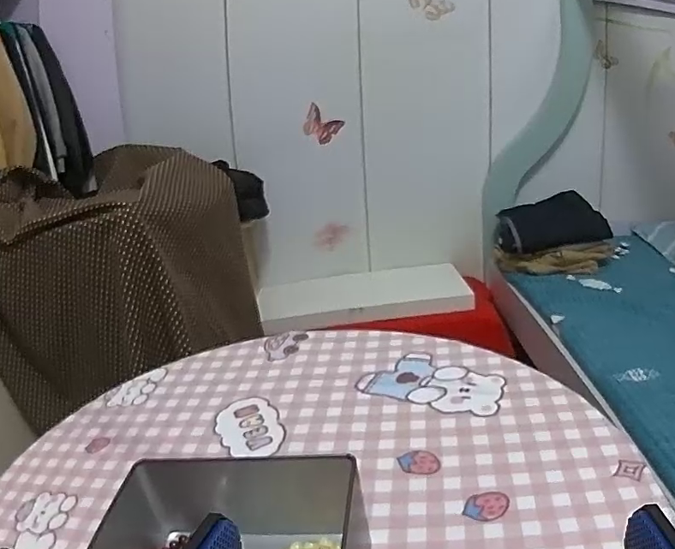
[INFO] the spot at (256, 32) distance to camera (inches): 59.8
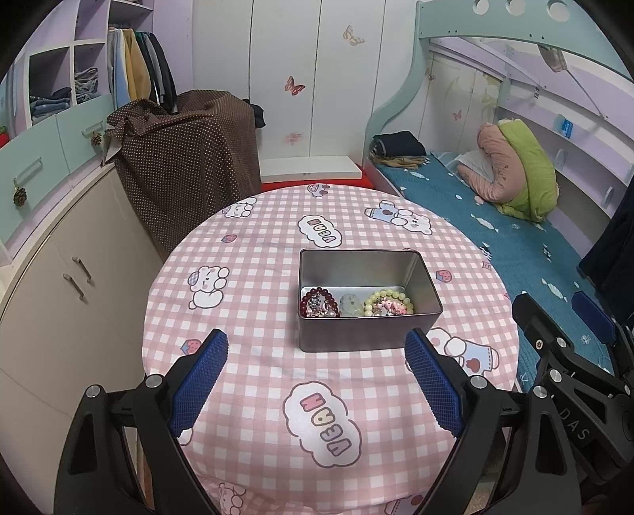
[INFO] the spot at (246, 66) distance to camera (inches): 41.6
